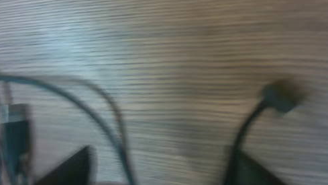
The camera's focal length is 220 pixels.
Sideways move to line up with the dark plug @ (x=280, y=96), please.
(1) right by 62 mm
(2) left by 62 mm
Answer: 1
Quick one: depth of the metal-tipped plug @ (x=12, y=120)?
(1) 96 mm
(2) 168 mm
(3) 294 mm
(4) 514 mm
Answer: 2
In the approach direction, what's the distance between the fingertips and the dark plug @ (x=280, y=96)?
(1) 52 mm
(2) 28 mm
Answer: 2
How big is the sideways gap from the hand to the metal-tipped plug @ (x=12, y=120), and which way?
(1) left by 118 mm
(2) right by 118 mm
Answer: 1
